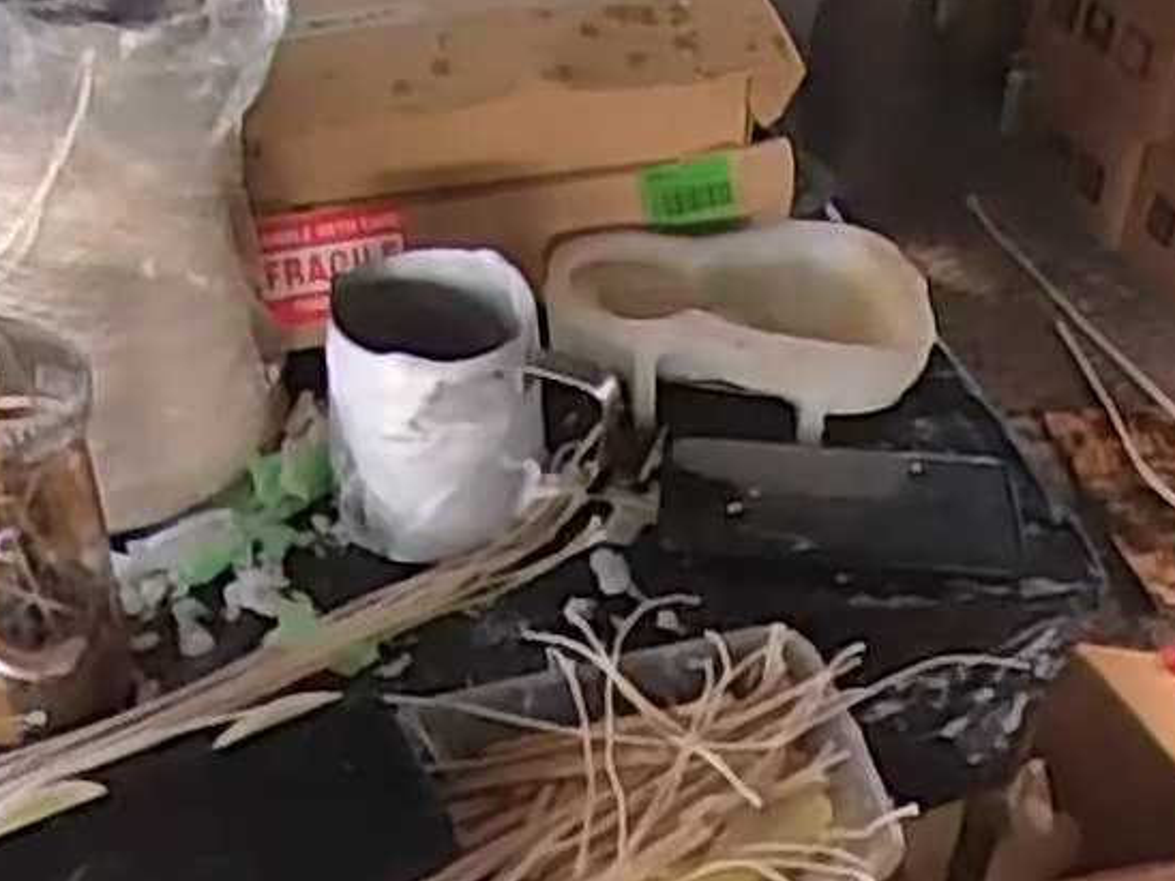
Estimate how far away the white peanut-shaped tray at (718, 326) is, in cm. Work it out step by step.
Edges: (548, 329), (936, 329)
Actual size ≈ 18.9 cm
Size in the image = 936 - 548 = 388 px
Focal length ≈ 1560 px
Depth = focal length × actual size / size in the image = 1560 × 18.9 / 388 = 76.0 cm
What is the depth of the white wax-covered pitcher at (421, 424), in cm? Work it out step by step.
Edges: (436, 247), (436, 562)
Actual size ≈ 13.3 cm
Size in the image = 562 - 247 = 315 px
Depth = focal length × actual size / size in the image = 1560 × 13.3 / 315 = 65.9 cm
